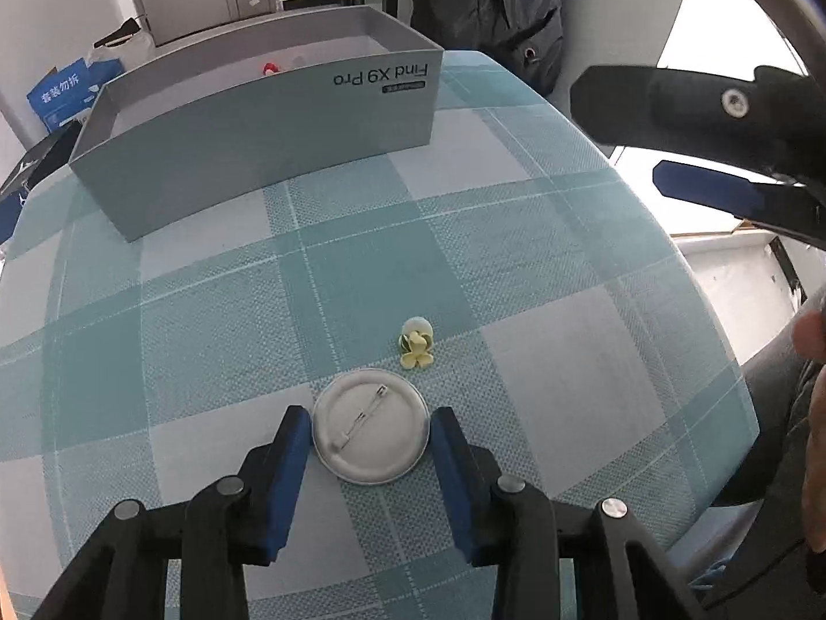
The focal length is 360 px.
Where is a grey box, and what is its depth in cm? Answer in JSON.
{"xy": [264, 127], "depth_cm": 13.7}
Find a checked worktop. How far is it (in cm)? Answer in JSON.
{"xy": [229, 283], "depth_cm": 14.7}
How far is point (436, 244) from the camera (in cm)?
15.5
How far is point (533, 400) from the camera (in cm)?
12.6
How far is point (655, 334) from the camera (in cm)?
13.5
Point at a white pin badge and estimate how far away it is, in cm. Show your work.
Pixel: (368, 434)
Opposite edges: (370, 368), (370, 485)
Size in pixels = 485 - 368 = 117 px
Physical size ≈ 4.2 cm
Depth = focal length · physical size / size in pixels = 360 · 4.2 / 117 = 12.9 cm
